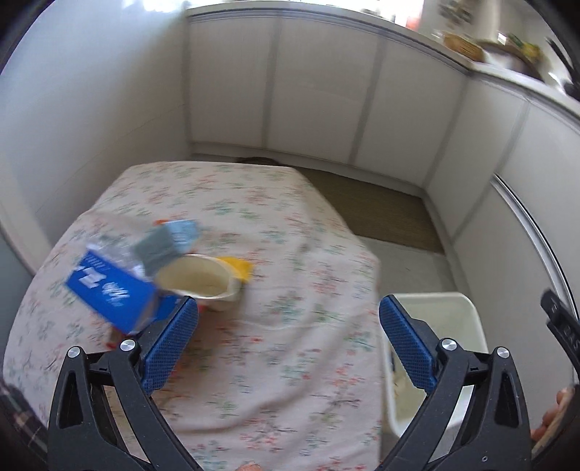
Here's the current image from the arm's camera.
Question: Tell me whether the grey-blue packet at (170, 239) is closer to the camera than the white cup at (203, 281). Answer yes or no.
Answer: Yes.

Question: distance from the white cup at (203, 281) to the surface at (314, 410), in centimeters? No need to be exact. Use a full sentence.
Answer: The Euclidean distance from the white cup at (203, 281) to the surface at (314, 410) measures 18 cm.

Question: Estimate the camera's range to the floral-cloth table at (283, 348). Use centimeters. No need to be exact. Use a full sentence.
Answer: From where the picture was taken, the floral-cloth table at (283, 348) is about 24 cm away.

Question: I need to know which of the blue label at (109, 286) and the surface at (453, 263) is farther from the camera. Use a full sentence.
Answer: Measured from the camera, the farther of the blue label at (109, 286) and the surface at (453, 263) is the surface at (453, 263).

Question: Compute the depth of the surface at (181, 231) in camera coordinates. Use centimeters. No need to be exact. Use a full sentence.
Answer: In this image, the depth of the surface at (181, 231) is roughly 20 cm.

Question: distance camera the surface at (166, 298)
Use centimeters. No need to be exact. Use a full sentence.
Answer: Looking through the camera, the surface at (166, 298) is about 18 cm away.

